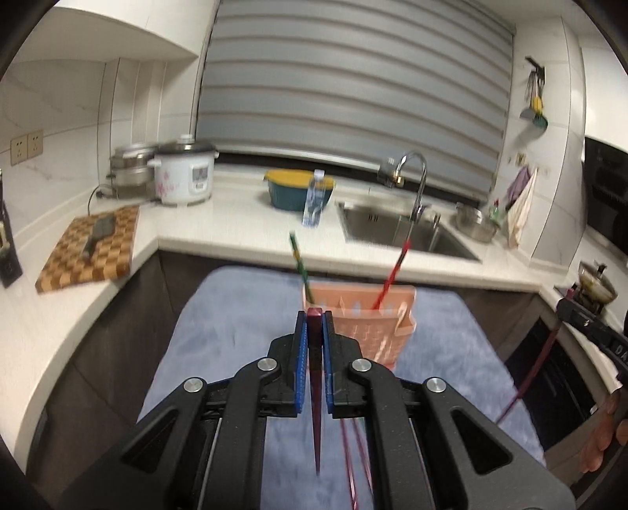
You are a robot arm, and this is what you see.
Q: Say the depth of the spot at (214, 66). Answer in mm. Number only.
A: 820
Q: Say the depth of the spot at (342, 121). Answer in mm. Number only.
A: 996
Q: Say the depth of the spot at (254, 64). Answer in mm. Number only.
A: 839
